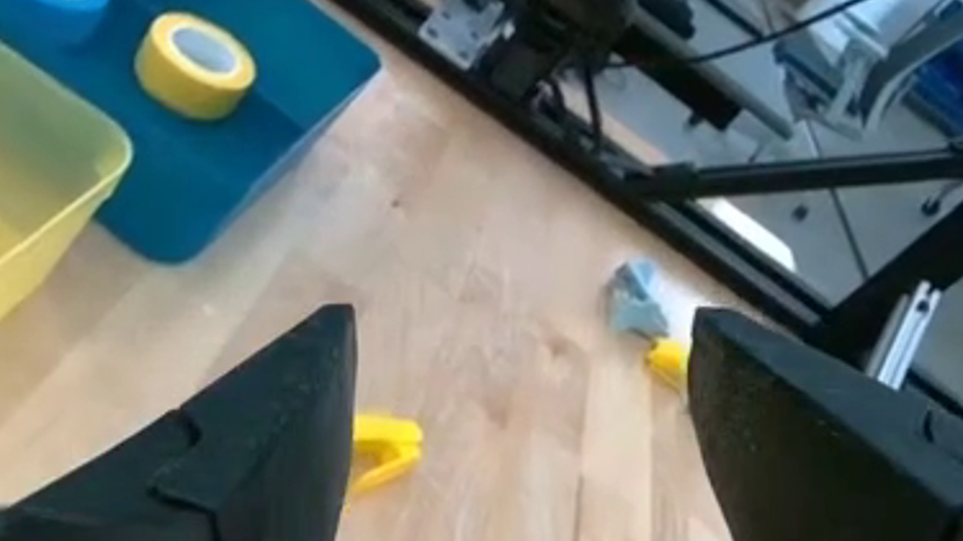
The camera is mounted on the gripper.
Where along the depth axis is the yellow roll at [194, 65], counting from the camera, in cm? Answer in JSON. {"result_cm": 45.1}
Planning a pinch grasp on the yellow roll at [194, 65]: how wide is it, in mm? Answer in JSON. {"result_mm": 60}
